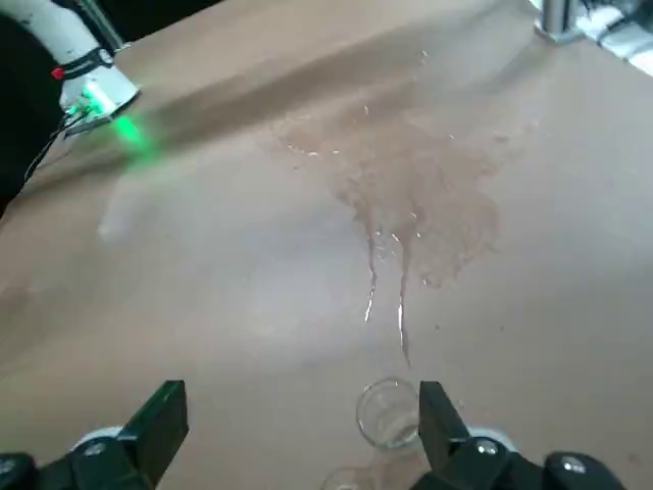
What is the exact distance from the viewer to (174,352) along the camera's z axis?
0.460m

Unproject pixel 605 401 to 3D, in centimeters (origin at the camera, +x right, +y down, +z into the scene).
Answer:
(20.5, 11.5, 29.0)

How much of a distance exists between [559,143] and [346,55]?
0.515 meters

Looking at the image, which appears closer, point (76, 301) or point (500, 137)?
point (500, 137)

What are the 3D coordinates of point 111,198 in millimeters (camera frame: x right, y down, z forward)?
(-423, -94, 768)

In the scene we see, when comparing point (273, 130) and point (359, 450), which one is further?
point (273, 130)

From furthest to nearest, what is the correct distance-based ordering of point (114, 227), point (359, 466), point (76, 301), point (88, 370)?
point (114, 227)
point (76, 301)
point (88, 370)
point (359, 466)

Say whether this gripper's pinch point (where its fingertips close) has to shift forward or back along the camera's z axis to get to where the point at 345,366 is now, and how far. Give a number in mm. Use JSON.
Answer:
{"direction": "forward", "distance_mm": 222}

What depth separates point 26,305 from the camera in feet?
2.055

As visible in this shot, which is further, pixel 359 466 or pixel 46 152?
pixel 46 152

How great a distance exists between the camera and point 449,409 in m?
0.116

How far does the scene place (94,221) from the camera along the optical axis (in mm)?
730

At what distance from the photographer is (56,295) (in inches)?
24.30

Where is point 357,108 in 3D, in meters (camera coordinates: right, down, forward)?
(0.051, -0.237, 0.677)

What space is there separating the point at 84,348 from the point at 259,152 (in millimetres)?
400

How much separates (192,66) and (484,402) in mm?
1159

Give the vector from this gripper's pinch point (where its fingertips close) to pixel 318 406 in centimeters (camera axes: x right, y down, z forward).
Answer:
(0.0, 9.2, 20.5)

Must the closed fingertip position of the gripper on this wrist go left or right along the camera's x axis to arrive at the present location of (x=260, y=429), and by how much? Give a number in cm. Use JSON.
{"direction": "left", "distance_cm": 5.4}

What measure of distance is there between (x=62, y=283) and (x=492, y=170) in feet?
2.176

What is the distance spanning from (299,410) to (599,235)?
33.1 centimetres

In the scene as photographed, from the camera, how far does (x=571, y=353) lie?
31.8cm

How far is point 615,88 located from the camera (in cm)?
50.1

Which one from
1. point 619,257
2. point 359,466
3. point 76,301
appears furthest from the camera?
point 76,301

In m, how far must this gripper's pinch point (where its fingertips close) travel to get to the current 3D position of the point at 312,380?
0.236

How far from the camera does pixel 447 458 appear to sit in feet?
0.336

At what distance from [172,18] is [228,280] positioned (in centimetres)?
151.4

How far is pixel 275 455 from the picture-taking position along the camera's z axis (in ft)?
1.131
